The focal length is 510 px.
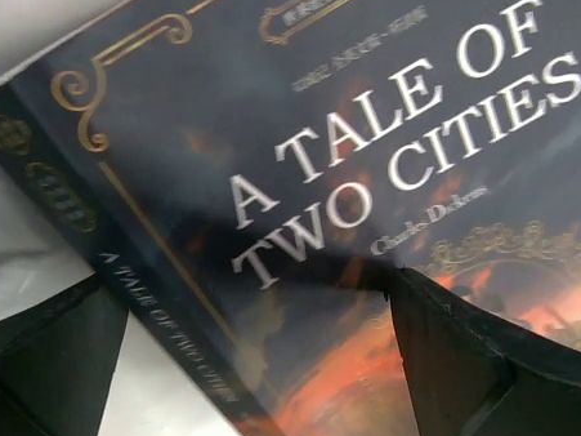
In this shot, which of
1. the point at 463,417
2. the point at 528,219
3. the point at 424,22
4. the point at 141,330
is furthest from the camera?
the point at 141,330

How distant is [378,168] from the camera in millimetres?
134

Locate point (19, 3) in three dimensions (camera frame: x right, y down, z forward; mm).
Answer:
(-62, -49, 114)

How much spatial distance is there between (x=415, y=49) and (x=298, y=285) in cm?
6.8

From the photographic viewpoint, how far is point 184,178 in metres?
0.117

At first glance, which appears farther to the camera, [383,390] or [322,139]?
[383,390]

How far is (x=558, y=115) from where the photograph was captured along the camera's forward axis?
0.474 feet

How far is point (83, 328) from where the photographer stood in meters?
0.116

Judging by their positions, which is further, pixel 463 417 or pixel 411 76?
pixel 411 76

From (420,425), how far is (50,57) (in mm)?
119

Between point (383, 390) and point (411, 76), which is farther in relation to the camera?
point (383, 390)

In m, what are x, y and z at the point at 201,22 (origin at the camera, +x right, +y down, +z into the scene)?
(-0.019, -0.042, 0.109)

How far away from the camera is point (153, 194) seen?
116mm

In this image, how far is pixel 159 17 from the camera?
0.350 feet

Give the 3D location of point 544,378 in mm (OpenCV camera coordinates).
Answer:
(34, 22, 69)

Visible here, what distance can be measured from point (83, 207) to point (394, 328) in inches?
3.76

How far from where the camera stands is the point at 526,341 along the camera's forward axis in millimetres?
89

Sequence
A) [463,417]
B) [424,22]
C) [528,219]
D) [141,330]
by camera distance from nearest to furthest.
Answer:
[463,417], [424,22], [528,219], [141,330]

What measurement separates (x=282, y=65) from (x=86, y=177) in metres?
0.051

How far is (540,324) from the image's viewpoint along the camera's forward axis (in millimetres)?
166

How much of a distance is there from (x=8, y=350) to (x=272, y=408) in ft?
0.281

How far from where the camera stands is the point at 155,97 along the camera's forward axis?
110 mm

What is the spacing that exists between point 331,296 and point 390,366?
3.7 centimetres
